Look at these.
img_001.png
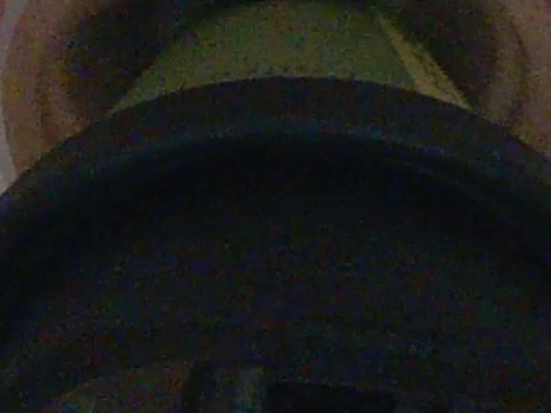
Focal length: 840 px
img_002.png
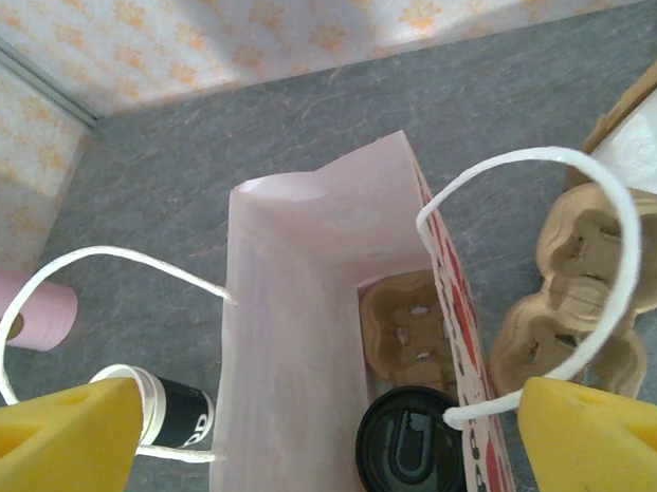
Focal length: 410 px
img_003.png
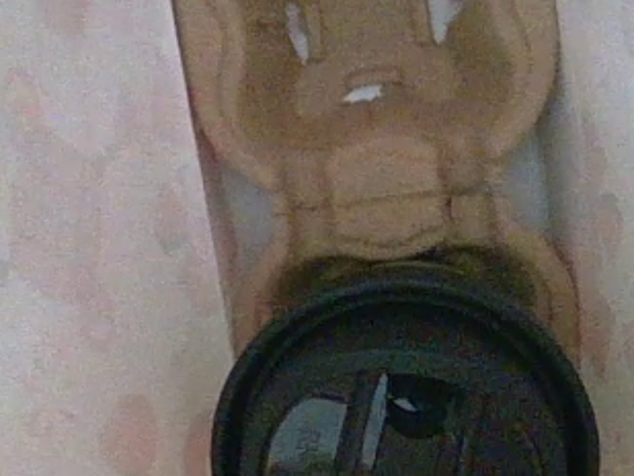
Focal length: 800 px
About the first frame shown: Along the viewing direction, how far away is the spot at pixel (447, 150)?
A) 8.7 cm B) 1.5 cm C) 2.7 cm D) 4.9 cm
A

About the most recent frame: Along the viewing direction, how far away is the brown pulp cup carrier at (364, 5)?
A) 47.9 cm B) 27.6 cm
B

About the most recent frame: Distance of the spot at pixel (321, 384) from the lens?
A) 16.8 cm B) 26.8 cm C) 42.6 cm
A

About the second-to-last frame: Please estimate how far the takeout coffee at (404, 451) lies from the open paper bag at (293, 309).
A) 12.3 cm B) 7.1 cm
A

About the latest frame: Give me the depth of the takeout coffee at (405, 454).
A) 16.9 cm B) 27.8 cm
A

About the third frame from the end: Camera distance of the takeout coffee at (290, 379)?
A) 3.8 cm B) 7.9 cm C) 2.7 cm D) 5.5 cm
B

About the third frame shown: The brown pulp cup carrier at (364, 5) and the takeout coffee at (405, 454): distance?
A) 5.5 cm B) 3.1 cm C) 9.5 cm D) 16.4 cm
D

